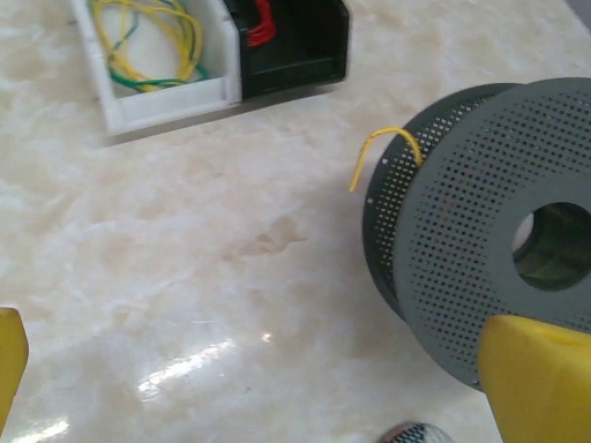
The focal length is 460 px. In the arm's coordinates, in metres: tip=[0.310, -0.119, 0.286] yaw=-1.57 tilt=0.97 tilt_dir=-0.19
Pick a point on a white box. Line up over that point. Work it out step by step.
White box: pixel (165, 102)
Spot straight below the gripper: (148, 387)
Gap right in the picture ≈ -0.014 m, after correcting for the viewing angle (in raw pixels, the point is right of the landing spot)
Gap up in the picture ≈ 0.217 m
Picture right, in the arm's axes = (cos(yaw), sin(yaw)) = (cos(-1.57), sin(-1.57)) = (0.001, -1.000)
Picture up, in the arm's axes = (-sin(yaw), cos(yaw)) = (1.000, 0.001)
Move = gap right · picture right + gap up · picture up = -0.014 · (0.001, -1.000) + 0.217 · (1.000, 0.001) = (0.217, 0.014) m
Target = tip + move = (0.310, -0.119) + (0.217, 0.014) = (0.527, -0.105) m
Distance to move = √(0.217² + 0.014²) = 0.217 m
Lined up already (within 0.02 m)? 0.217 ≥ 0.02, so no
